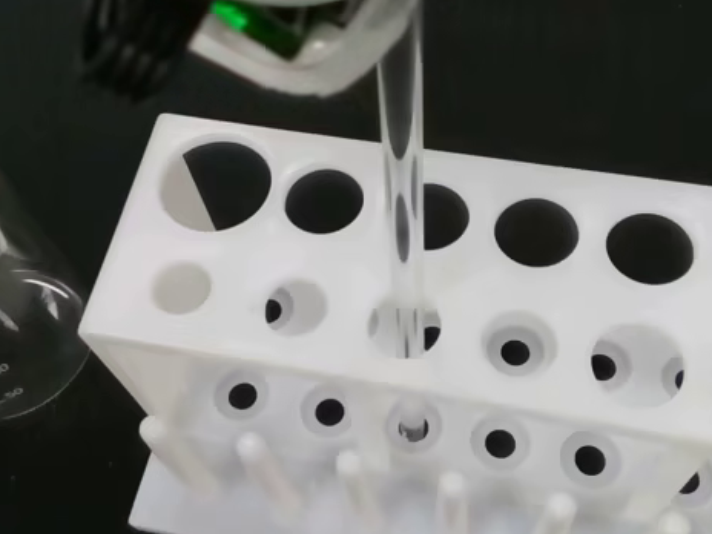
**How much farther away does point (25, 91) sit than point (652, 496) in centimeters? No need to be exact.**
14 centimetres

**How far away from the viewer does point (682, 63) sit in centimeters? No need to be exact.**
37 centimetres

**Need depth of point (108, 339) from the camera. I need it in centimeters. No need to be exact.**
24 centimetres

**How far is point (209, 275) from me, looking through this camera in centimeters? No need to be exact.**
24 centimetres

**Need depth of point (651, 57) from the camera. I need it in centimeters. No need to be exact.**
37 centimetres

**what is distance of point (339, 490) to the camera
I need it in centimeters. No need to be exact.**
30 centimetres

